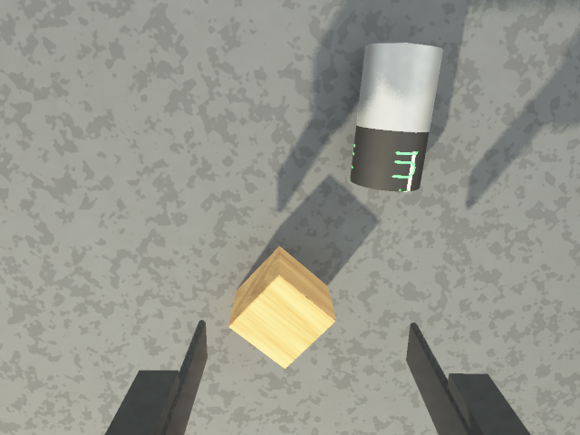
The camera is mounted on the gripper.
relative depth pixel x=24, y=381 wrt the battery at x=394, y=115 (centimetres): 7
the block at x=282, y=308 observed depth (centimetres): 19
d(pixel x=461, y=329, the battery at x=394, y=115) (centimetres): 14
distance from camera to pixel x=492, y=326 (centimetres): 24
